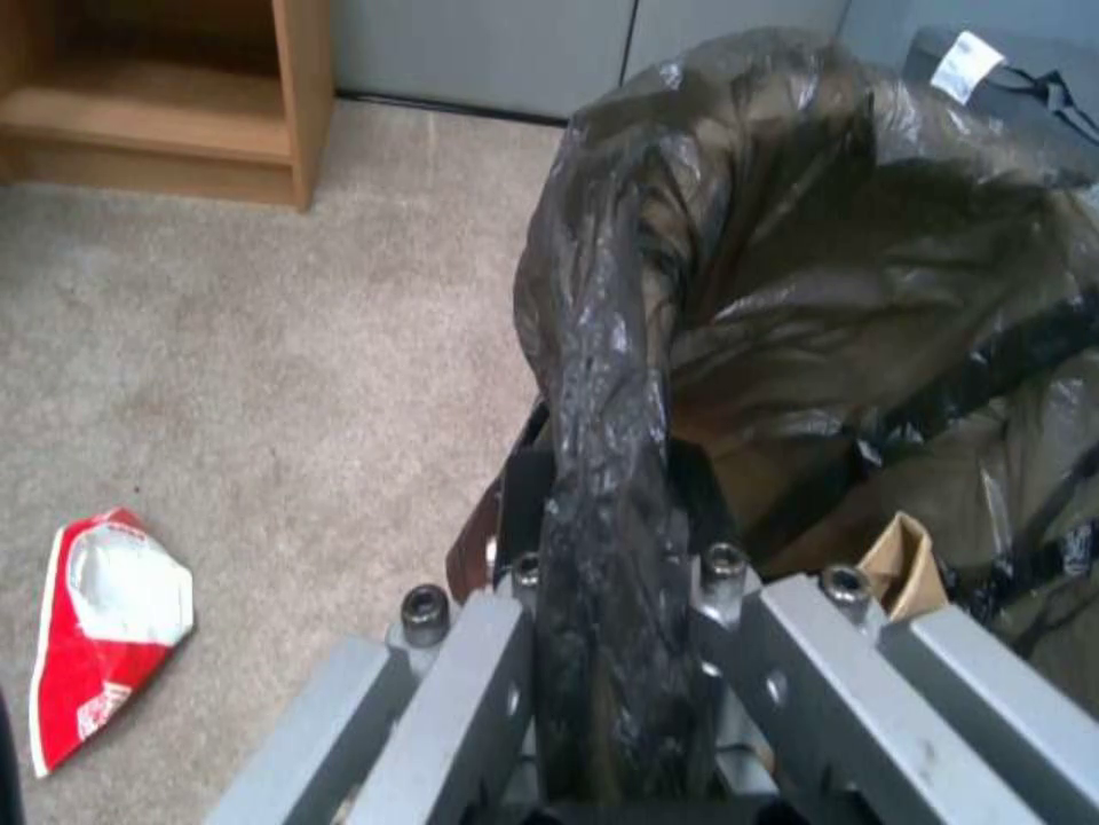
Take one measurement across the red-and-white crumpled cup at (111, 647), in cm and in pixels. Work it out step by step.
Real span ≈ 11.4 cm
Edges: (38, 637), (168, 655)
Apparent span = √((168 - 38)² + (655 - 637)²) = 131 px
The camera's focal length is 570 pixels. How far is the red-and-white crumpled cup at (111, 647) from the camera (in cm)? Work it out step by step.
Distance = focal length · real span / apparent span = 570 · 11.4 / 131 = 49.6 cm
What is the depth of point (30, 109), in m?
0.798
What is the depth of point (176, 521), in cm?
57.7
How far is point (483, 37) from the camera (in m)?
1.120
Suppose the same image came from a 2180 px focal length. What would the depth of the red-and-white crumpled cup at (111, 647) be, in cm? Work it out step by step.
Distance = focal length · real span / apparent span = 2180 · 11.4 / 131 = 189.7 cm
